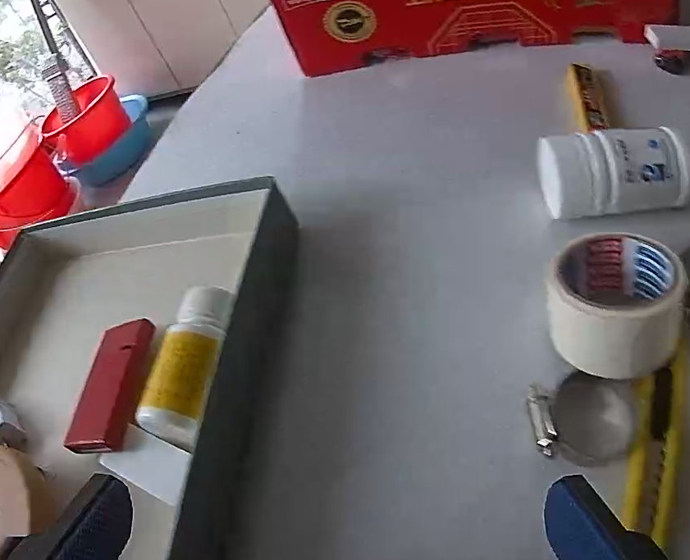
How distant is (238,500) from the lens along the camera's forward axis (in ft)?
0.61

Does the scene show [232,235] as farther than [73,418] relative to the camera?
Yes

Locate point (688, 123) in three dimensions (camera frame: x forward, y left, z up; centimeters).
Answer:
(23.9, -20.1, 9.8)

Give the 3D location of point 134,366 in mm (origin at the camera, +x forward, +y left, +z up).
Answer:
(215, 96, -38)

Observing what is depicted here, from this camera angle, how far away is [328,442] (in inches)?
7.49

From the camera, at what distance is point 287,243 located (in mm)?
249

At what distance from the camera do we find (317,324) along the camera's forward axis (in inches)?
8.90

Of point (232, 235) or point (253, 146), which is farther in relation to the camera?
point (253, 146)

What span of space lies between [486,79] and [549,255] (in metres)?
0.15

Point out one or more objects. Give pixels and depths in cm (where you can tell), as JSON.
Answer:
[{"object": "white bottle", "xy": [616, 173], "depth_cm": 19.1}, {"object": "metal hose clamp", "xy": [587, 417], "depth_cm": 16.5}, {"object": "white tape roll", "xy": [616, 298]}, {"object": "grey counter", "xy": [415, 512], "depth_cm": 16.5}, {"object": "yellow utility knife", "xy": [657, 454], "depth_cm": 14.5}]

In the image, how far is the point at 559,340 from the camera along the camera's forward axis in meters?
0.17

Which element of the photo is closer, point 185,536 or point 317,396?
point 185,536

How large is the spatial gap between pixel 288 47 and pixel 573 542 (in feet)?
1.40

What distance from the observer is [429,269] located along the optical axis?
0.23m

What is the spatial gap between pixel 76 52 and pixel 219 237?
165.3cm

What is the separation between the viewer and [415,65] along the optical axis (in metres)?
0.34

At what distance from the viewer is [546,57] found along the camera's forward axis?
12.10 inches

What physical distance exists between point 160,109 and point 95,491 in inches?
67.85
